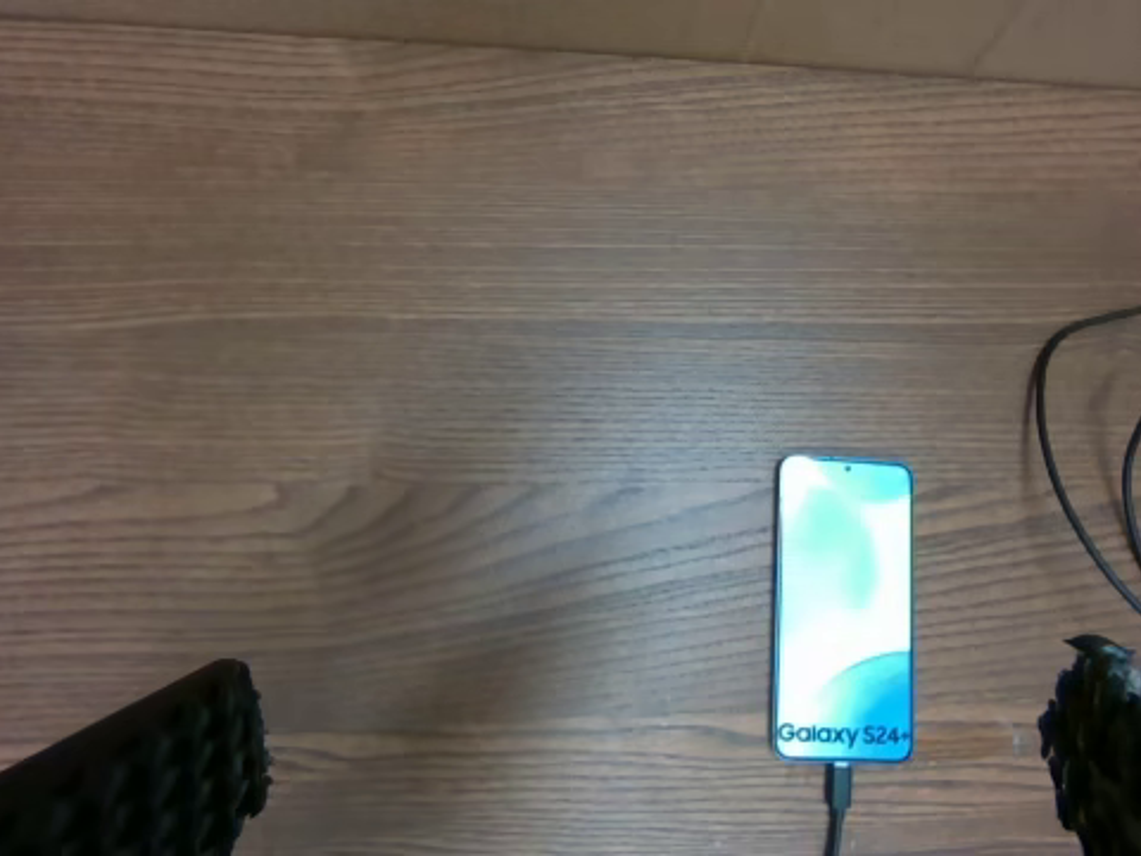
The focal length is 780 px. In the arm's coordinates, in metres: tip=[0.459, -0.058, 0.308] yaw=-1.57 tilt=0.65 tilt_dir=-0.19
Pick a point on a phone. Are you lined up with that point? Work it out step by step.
Phone: at (840, 716)
Where the gripper would land if lowered straight down: (544, 601)
Gap right in the image ≈ 0.154 m
Gap up in the image ≈ -0.057 m
Image right, in the arm's axes = (cos(yaw), sin(yaw)) = (cos(-1.57), sin(-1.57)) = (0.001, -1.000)
Image up, in the arm's axes = (-sin(yaw), cos(yaw)) = (1.000, 0.001)
Move = gap right × image right + gap up × image up = 0.154 × (0.001, -1.000) + (-0.057) × (1.000, 0.001) = (-0.057, -0.154) m
Goal = tip + move = (0.459, -0.058) + (-0.057, -0.154) = (0.402, -0.212) m
Length of the move = √((-0.057)² + (-0.154)²) = 0.164 m
Lined up (within 0.02 m)? 0.164 ≥ 0.02, so no
